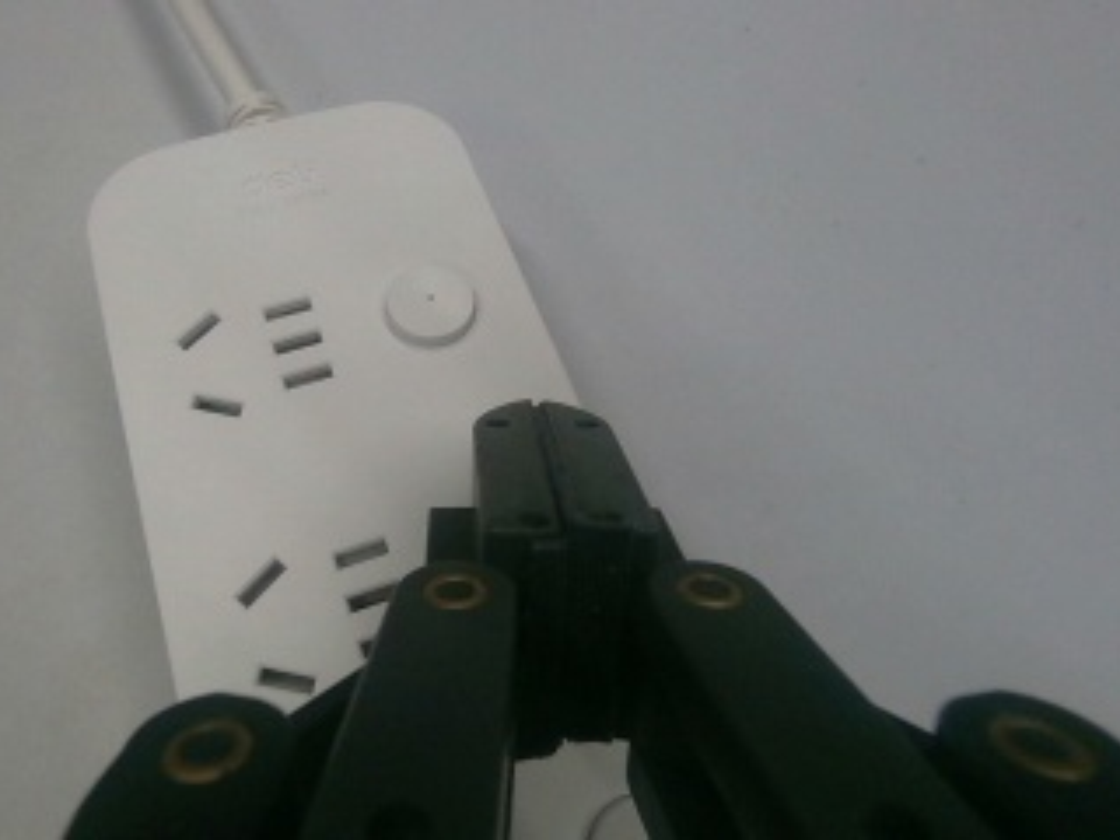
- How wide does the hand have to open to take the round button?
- Roughly 1.4 cm.
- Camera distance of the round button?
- That's 12.3 cm.
